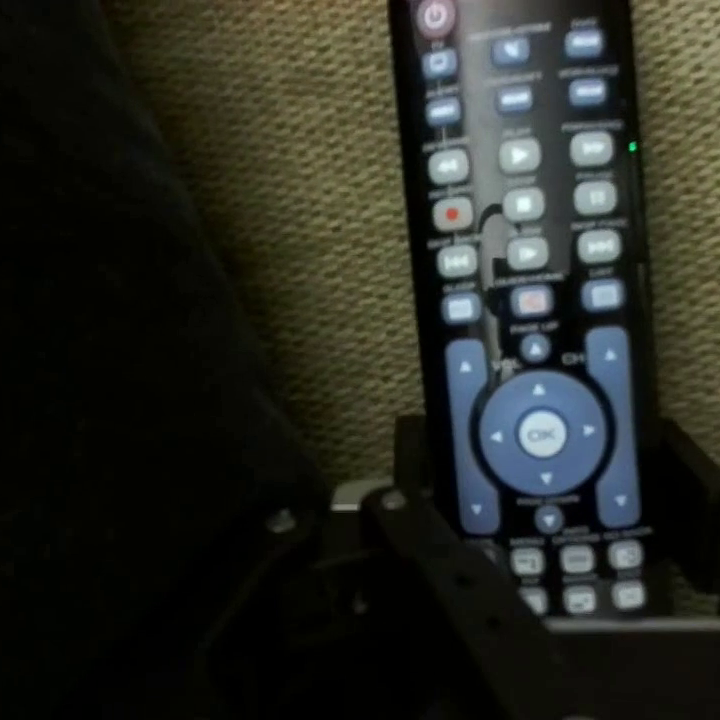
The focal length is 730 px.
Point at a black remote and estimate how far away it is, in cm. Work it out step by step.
Position in the image: (510, 66)
Endpoints: (418, 314), (648, 298)
Apparent size = √((648 - 418)² + (314 - 298)²) = 231 px
Actual size ≈ 4.5 cm
Depth = focal length × actual size / apparent size = 730 × 4.5 / 231 = 14.2 cm
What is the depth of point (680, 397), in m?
0.165
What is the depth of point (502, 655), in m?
0.081
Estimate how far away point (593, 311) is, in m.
0.141
